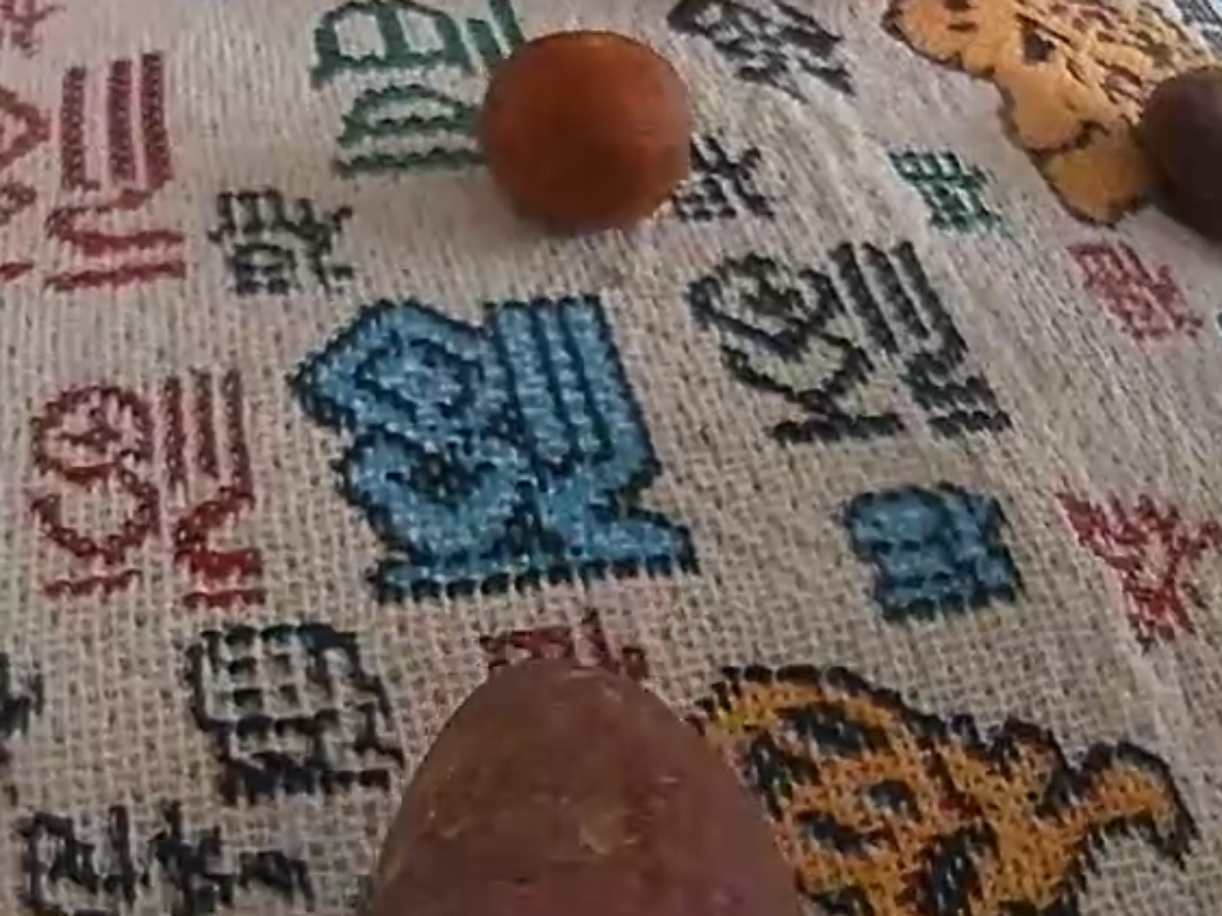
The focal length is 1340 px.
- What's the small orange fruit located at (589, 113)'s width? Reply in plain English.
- Approximately 31 mm.
